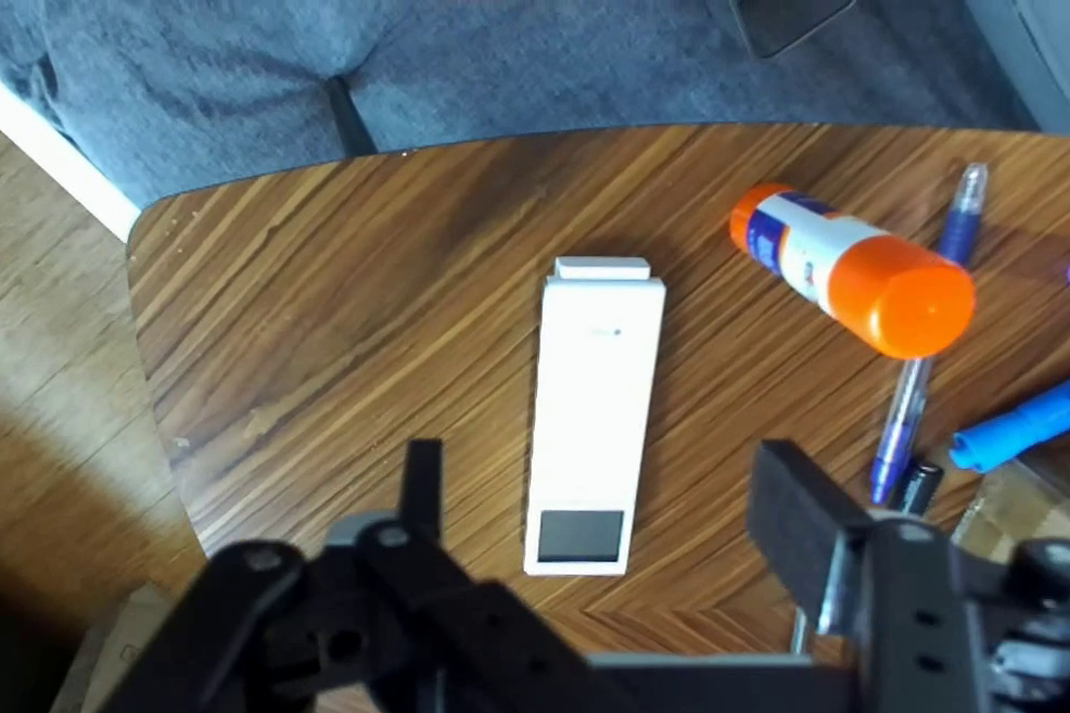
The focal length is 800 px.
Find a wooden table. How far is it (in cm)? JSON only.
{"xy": [319, 359], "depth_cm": 31.2}
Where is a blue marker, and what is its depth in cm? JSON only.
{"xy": [1049, 407], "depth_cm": 31.4}
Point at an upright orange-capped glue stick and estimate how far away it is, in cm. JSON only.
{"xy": [850, 271], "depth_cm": 21.3}
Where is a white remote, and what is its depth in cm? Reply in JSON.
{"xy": [589, 414], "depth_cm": 30.4}
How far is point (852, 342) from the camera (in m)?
0.32
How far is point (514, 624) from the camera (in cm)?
9.3
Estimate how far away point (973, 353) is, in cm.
31.7
